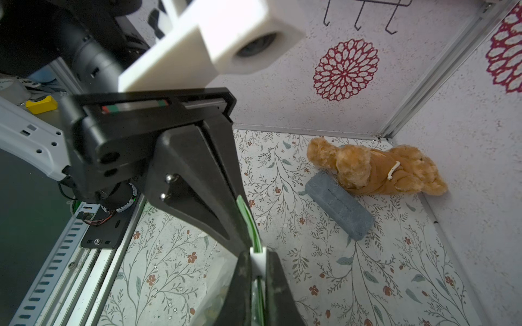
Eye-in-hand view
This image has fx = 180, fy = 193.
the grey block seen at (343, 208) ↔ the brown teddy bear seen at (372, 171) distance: 10.1cm.
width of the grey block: 7.2cm.
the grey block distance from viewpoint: 42.7cm.
